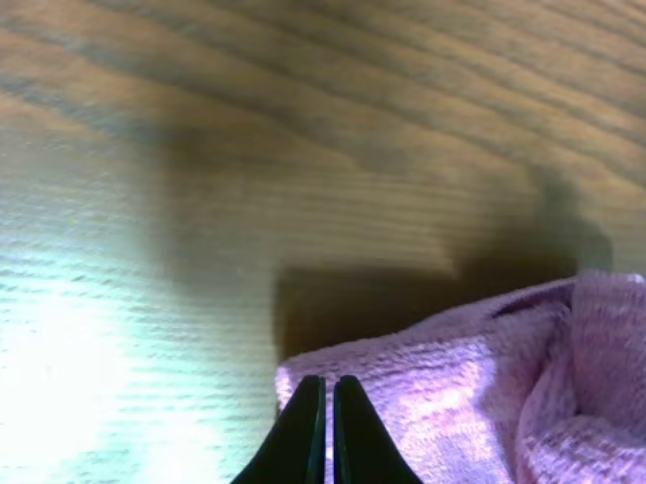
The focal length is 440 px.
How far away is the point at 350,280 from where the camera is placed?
0.555 feet

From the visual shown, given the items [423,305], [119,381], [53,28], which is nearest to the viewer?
[53,28]

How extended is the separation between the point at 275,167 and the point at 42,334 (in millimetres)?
93

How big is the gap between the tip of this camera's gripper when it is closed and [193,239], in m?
0.08

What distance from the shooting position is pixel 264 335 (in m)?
0.16

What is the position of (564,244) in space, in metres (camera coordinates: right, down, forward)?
(0.112, 0.001, 0.201)

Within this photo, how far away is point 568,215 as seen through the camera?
0.20 m

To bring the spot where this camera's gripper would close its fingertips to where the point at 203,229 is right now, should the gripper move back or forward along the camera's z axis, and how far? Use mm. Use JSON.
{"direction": "forward", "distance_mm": 54}

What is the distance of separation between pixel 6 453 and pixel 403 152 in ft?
0.56

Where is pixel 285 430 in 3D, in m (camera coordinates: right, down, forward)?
(-0.006, 0.030, 0.068)

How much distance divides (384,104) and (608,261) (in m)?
0.14

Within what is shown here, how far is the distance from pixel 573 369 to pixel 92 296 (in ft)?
0.57

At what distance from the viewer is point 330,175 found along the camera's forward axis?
16.0cm

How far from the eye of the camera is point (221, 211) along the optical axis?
150 millimetres

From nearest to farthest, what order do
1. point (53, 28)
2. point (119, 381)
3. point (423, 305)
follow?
point (53, 28) < point (119, 381) < point (423, 305)

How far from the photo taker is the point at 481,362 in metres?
0.16

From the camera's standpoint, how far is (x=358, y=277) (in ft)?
0.56

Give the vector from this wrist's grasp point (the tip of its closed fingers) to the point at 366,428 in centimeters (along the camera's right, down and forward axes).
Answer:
(0.7, -0.5, -2.7)

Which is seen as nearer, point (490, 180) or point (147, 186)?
point (147, 186)

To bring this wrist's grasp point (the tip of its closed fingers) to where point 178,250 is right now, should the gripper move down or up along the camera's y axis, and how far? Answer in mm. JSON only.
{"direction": "up", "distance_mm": 31}

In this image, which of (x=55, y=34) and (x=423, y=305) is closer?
(x=55, y=34)

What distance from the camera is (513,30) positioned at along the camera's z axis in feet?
0.57

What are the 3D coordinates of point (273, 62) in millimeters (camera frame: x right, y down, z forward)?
(-17, -61, 147)

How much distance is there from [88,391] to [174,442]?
0.117 ft

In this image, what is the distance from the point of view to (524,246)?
193mm

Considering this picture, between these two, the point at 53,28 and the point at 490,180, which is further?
the point at 490,180

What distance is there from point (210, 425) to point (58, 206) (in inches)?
3.64
